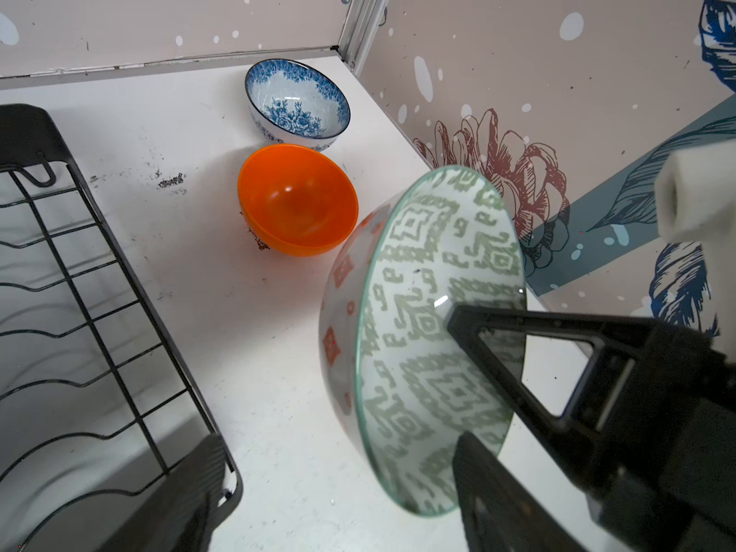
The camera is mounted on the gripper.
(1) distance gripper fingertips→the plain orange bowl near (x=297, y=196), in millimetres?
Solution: Measured from the fingertips, the plain orange bowl near (x=297, y=196) is 263 millimetres away.
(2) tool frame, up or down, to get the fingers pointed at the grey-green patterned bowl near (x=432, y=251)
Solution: In the gripper's frame, the vertical direction toward the grey-green patterned bowl near (x=432, y=251) is up.
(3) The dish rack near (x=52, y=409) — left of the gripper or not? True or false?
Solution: true
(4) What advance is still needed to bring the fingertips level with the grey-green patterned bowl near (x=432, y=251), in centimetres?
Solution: The along-axis distance from the fingertips to the grey-green patterned bowl near (x=432, y=251) works out to 8.7 centimetres.
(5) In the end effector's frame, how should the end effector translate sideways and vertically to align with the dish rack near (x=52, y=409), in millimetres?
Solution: To center the dish rack near (x=52, y=409) on the tool axis, the gripper moves 187 millimetres to the left and 81 millimetres down.
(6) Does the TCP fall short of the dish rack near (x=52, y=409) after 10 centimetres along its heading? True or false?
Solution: false
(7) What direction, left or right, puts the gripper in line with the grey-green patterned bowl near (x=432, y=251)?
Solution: Relative to the gripper, the grey-green patterned bowl near (x=432, y=251) is on the right.
